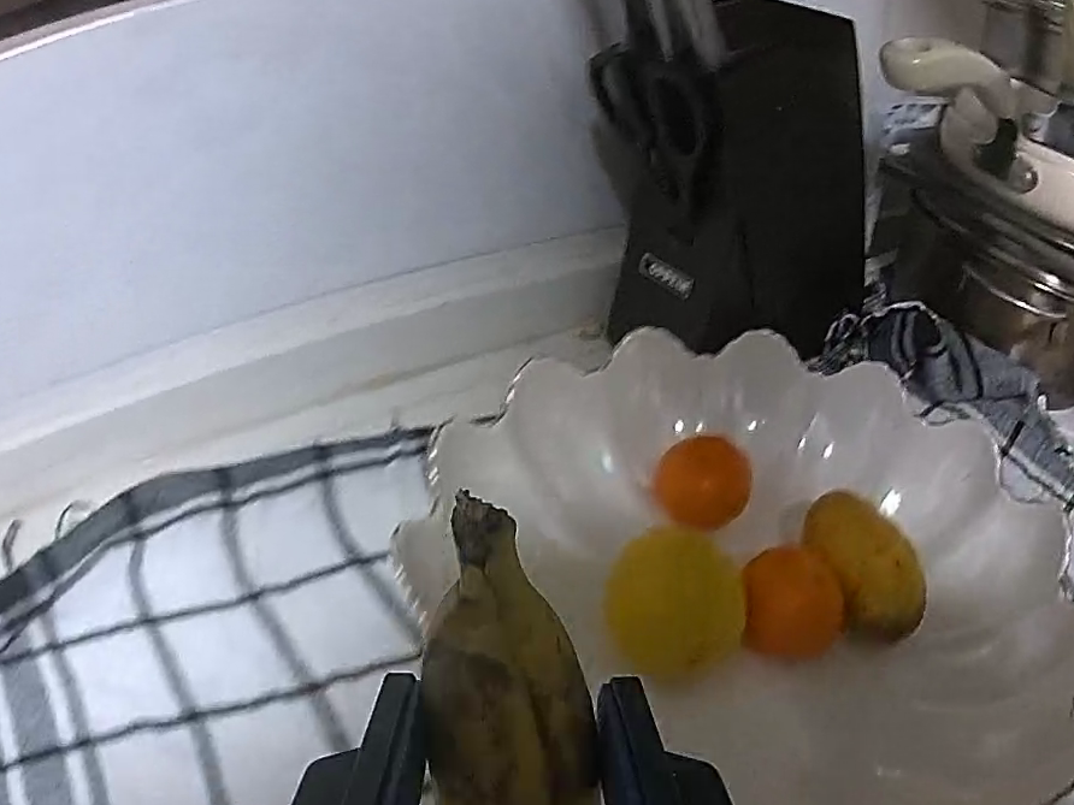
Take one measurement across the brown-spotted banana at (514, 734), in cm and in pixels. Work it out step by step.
Actual size ≈ 2.4 cm
Endpoints: (431, 743), (595, 726)
Apparent size = √((595 - 431)² + (743 - 726)²) = 165 px
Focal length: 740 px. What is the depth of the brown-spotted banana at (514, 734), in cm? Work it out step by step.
Distance = focal length · actual size / apparent size = 740 · 2.4 / 165 = 10.8 cm
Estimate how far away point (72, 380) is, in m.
0.363
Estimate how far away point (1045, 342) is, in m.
0.398
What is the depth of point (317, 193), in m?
0.365
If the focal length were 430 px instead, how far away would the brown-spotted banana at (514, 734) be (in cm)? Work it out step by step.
Distance = focal length · actual size / apparent size = 430 · 2.4 / 165 = 6.3 cm
